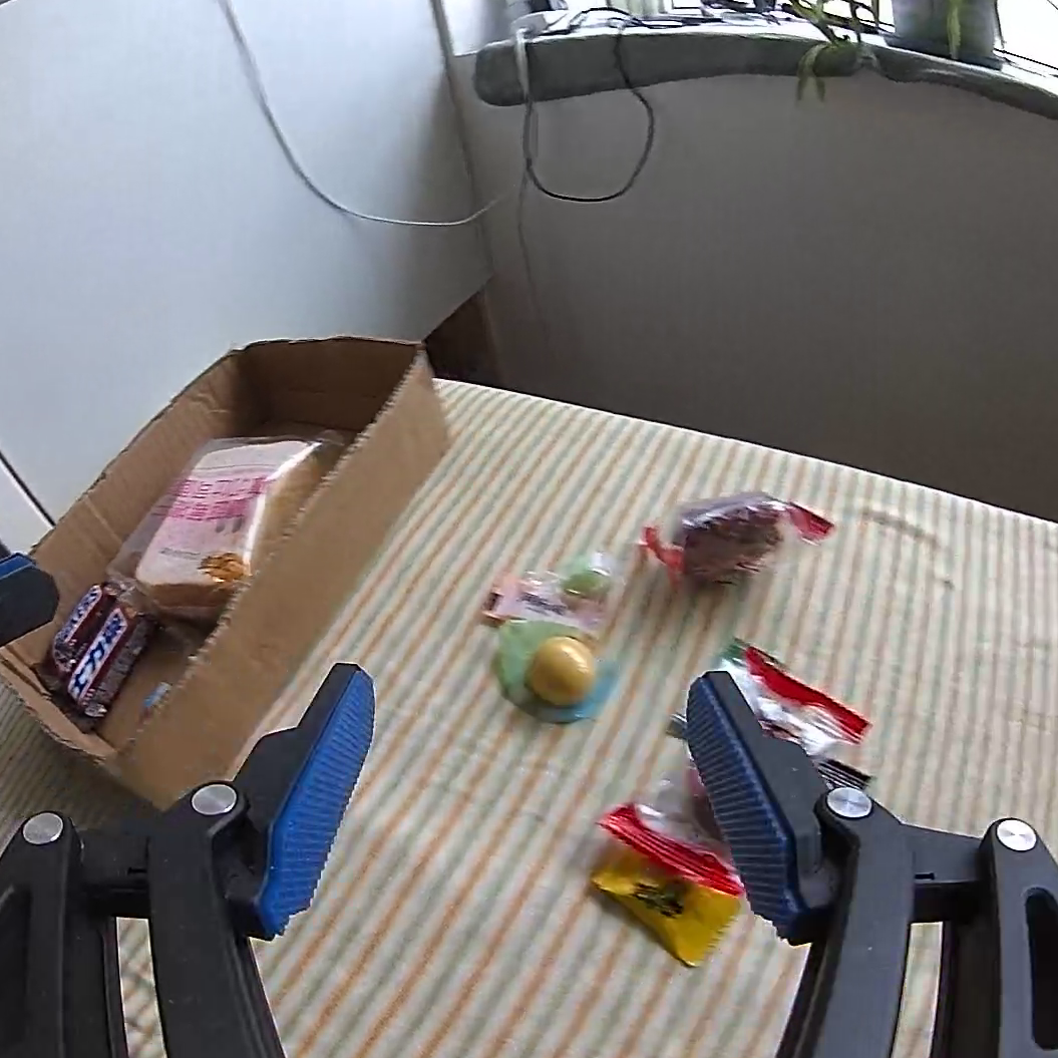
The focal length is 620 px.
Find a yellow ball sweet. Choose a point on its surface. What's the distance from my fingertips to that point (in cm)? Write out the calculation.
Where the fingertips would meet: at (530, 690), depth ≈ 12.9 cm
Yellow ball sweet: at (563, 668), depth ≈ 23.1 cm
Forward = object depth - fingertip depth = 23.1 - 12.9 = 10.2 cm
Right of the fingertips ≈ 1.3 cm
Down from the fingertips ≈ 2.0 cm
Distance = sqrt(forward^2 + right^2 + down^2) = sqrt(10.2^2 + 1.3^2 + 2.0^2) = 10.5 cm
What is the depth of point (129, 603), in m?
0.268
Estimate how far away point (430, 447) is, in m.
0.334
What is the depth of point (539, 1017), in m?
0.153
